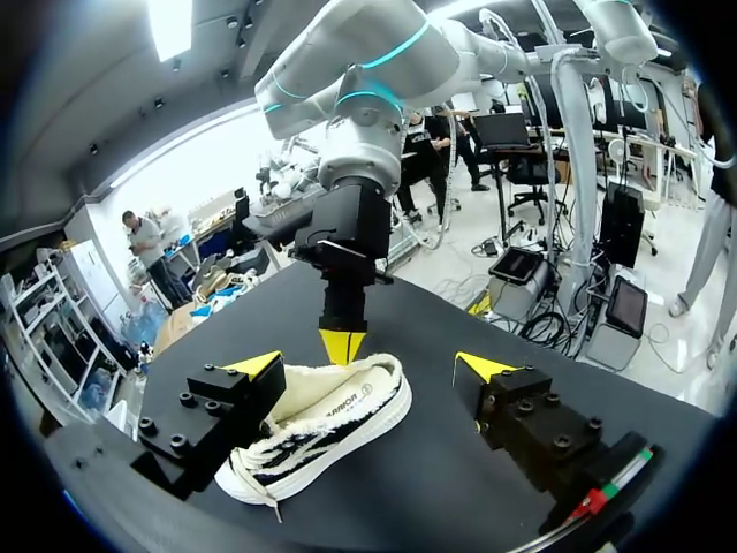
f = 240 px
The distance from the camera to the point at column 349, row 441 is 7.9 inches.
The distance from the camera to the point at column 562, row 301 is 34.0 inches.
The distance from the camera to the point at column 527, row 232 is 43.9 inches.
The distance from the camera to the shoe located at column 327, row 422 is 6.5 inches.
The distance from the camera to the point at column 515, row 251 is 41.1 inches.
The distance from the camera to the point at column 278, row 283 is 24.0 inches.
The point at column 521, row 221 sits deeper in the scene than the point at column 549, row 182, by 41.2 inches.
